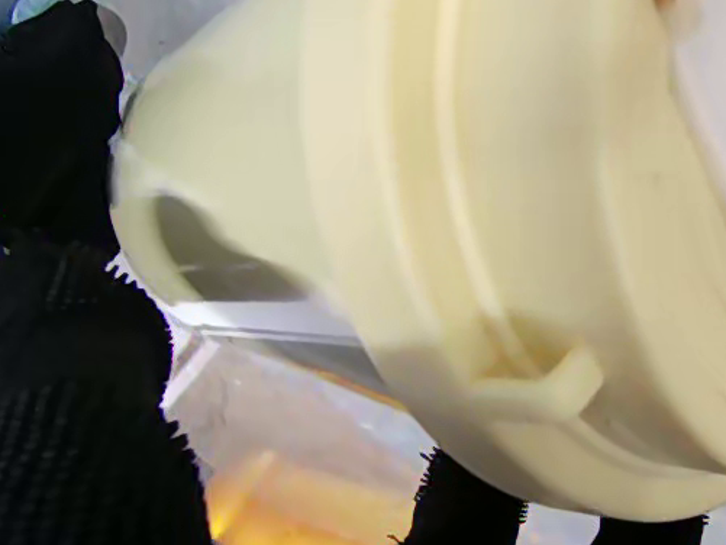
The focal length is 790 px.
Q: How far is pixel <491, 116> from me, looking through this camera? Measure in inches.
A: Looks like 2.7 in.
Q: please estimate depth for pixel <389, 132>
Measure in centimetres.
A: I'd estimate 6.9 cm.
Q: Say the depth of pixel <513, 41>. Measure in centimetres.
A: The camera is 6.6 cm from pixel <513, 41>.
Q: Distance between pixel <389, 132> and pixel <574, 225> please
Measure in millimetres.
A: Best guess: 18 mm.
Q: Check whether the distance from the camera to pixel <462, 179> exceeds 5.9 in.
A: no
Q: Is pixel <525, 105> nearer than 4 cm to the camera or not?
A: no
